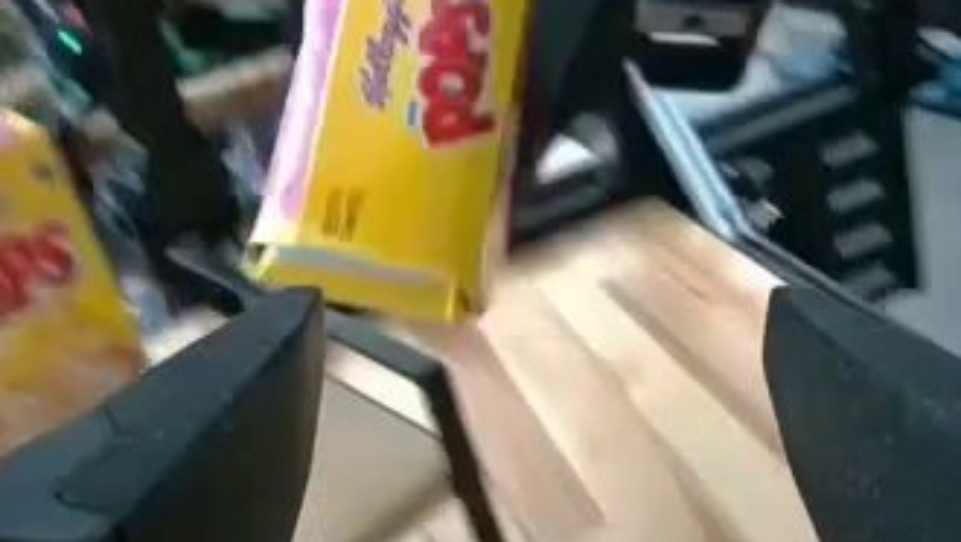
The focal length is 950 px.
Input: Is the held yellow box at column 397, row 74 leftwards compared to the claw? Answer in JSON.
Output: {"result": true}
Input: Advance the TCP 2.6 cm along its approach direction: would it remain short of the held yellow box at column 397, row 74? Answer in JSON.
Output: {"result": true}
